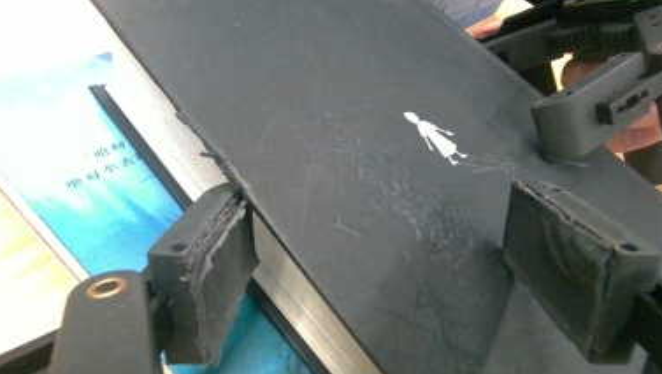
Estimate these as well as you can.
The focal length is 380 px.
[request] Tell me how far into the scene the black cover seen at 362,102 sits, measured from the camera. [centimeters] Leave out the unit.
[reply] 12.3
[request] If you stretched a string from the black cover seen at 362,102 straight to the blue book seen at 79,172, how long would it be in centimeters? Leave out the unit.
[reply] 9.6
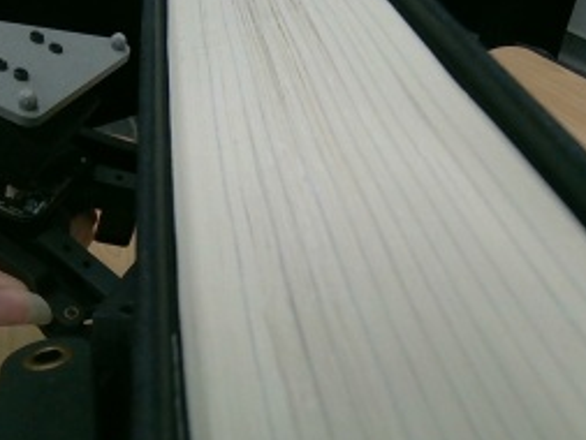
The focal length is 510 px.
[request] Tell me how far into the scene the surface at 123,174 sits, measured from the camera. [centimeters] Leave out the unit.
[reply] 23.4
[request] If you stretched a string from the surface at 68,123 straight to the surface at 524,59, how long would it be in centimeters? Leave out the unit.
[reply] 49.3
